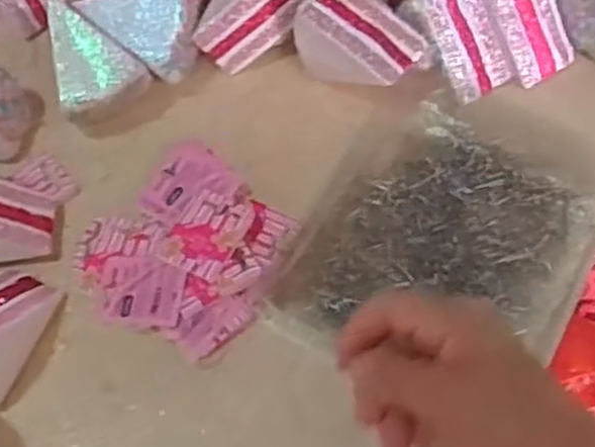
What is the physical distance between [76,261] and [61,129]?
126 millimetres

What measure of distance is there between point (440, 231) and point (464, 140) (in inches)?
3.24

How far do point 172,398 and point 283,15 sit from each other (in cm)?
30.3

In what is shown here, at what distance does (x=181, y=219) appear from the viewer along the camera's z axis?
55.1 cm

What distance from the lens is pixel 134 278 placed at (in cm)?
53.5

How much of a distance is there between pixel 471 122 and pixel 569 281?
152mm

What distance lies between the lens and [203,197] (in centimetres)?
55.8

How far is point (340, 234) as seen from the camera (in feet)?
1.836

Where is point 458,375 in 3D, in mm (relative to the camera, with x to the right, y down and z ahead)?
(71, 67, 348)

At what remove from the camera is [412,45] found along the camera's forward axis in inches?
22.76

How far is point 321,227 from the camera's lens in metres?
0.563

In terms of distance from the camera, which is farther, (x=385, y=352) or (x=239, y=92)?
(x=239, y=92)

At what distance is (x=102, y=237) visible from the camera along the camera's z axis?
0.563 m

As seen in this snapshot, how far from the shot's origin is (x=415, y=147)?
59.8 centimetres

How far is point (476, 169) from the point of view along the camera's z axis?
0.581 meters

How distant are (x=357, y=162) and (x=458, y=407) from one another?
0.269 meters

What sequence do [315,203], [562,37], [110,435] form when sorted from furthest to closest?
[562,37], [315,203], [110,435]

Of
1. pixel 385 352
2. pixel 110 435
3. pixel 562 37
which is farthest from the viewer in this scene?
pixel 562 37

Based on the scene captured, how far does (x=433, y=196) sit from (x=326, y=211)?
7.8 centimetres

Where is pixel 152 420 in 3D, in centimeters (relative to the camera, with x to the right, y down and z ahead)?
(-9.5, 12.8, 51.0)

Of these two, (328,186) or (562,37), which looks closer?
(328,186)

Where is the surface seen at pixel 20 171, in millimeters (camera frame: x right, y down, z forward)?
(-209, -39, 591)
